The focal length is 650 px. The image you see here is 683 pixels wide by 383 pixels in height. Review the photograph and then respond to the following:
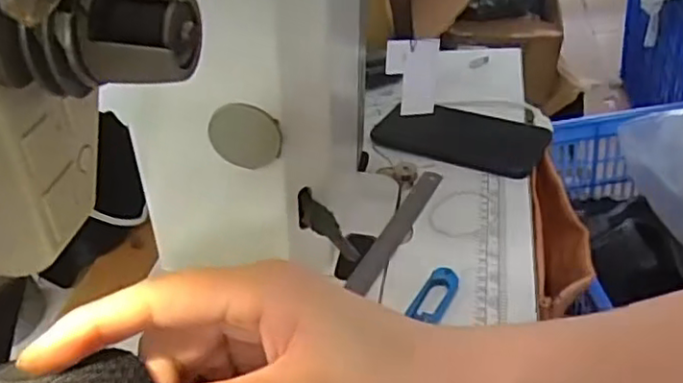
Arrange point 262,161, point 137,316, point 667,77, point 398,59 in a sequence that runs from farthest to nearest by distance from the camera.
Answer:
1. point 667,77
2. point 398,59
3. point 262,161
4. point 137,316

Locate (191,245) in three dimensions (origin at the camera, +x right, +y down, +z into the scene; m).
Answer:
(-0.110, 0.040, 0.480)

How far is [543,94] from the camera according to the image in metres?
1.65

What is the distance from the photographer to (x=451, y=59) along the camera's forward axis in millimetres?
721

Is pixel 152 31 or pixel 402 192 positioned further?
pixel 402 192

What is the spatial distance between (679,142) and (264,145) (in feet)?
2.34

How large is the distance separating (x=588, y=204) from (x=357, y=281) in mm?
625

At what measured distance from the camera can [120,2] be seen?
128 mm

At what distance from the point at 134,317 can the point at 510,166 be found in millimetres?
414

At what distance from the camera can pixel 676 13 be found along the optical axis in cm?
151.3

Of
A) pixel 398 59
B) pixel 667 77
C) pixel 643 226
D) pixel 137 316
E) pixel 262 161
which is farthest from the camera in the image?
pixel 667 77

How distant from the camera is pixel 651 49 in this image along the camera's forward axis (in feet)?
5.62

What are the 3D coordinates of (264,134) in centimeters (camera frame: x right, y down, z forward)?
(-4.7, -3.5, 40.3)

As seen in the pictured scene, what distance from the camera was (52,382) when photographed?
20.9 centimetres

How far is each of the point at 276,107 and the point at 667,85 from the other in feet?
4.81

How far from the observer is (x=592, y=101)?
83.80 inches

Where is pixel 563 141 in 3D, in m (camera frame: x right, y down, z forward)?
(0.323, -0.073, 0.942)

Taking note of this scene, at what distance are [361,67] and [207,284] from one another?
14.01 inches

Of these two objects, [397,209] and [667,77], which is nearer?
[397,209]

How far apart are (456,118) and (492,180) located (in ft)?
0.33

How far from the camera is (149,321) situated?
0.710 ft

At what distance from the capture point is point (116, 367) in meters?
0.22

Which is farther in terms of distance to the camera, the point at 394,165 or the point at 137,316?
the point at 394,165
